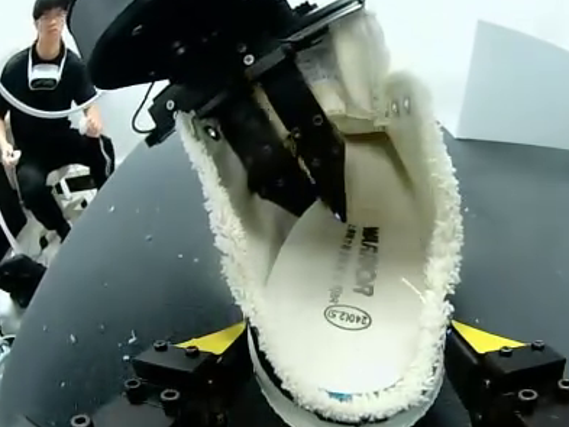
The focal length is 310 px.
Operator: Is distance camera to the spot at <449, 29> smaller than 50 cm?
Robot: no
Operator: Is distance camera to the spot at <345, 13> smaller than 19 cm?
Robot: yes
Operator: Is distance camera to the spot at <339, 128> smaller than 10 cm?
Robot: no
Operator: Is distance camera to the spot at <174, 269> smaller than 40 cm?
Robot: yes
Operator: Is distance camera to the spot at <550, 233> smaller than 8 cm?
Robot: no
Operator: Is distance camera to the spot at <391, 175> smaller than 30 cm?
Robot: yes
